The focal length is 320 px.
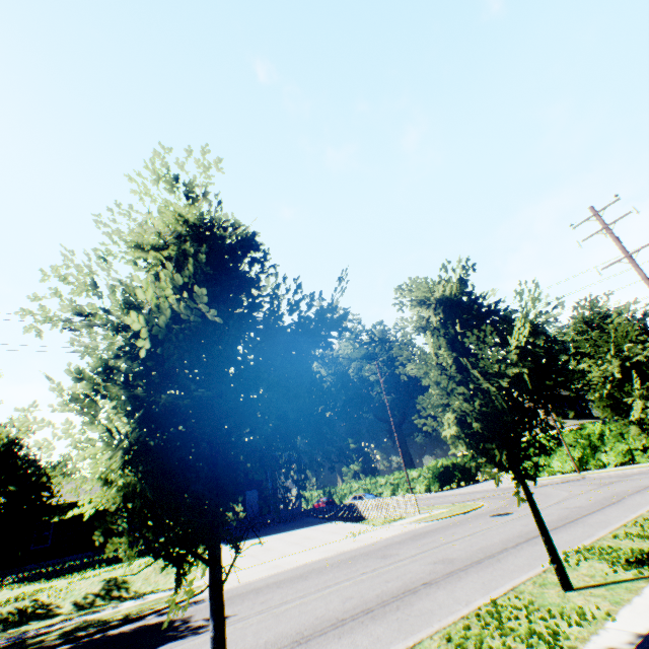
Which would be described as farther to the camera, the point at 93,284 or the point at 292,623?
the point at 292,623

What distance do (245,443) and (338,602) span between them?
6501 millimetres

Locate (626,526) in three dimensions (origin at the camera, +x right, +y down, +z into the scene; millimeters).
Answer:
(8222, 5514, 8844)

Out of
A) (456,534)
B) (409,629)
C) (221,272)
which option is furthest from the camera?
(456,534)

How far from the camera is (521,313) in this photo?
672cm

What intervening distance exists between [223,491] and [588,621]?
18.0ft

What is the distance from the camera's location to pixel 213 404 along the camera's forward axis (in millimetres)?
3455

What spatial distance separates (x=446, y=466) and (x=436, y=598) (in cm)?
3778

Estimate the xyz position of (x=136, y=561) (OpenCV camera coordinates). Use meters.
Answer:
(-10.72, 13.49, 18.48)

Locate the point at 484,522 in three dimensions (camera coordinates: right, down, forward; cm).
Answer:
(687, 853, 1396)

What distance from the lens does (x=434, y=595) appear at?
7.07 metres

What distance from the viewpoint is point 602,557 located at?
271 inches

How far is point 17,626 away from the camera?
12.1 meters

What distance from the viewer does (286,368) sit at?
14.2 feet

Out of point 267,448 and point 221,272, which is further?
point 221,272

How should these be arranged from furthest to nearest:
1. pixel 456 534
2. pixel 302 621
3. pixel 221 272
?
pixel 456 534
pixel 302 621
pixel 221 272

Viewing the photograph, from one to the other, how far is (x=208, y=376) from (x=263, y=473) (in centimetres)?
141

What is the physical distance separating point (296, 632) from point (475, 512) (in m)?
14.4

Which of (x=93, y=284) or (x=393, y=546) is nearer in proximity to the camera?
(x=93, y=284)

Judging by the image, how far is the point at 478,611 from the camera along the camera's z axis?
548 cm

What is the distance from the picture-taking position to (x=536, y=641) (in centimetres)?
438

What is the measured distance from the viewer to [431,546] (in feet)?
38.3

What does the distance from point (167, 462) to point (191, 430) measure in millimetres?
491
